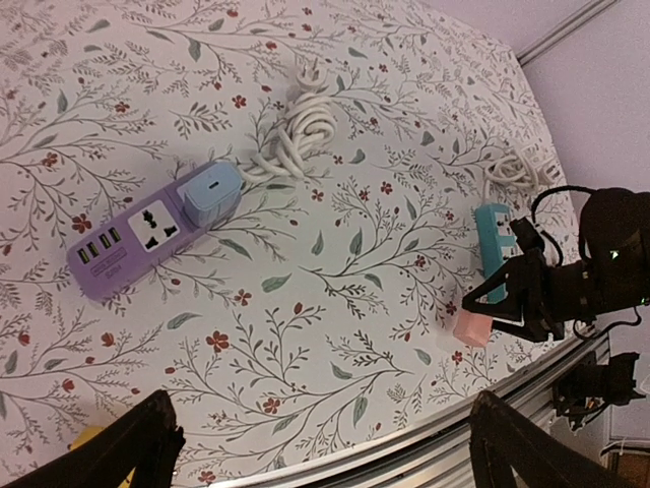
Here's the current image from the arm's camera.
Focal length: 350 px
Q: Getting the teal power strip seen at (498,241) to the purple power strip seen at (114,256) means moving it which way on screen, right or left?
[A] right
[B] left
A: B
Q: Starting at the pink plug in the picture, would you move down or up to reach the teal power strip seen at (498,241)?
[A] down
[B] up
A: B
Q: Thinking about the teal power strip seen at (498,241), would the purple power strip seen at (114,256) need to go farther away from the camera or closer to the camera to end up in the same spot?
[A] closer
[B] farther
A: B
